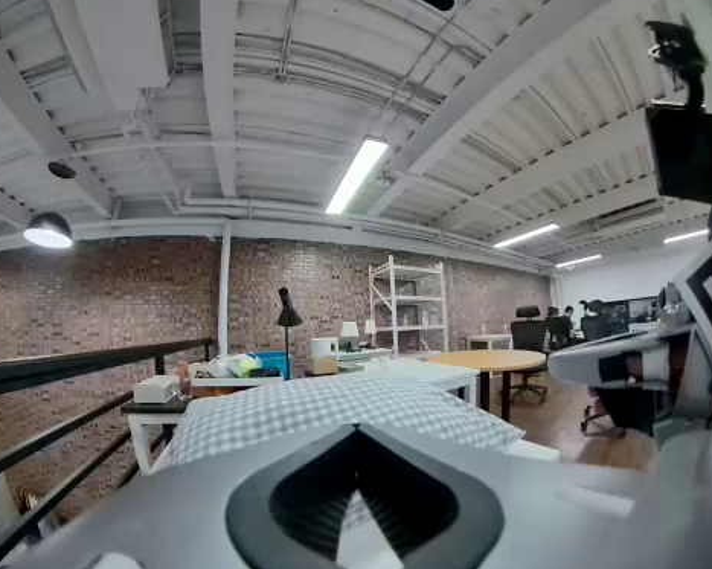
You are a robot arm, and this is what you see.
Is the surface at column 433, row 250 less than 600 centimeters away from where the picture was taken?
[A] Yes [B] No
A

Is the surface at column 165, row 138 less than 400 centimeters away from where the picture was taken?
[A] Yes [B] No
A

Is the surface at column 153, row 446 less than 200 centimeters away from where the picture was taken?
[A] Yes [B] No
A

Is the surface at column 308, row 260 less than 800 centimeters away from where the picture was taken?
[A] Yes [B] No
A

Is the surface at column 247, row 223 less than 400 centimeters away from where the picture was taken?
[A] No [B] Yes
B

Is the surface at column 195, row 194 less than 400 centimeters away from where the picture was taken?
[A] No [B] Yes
B

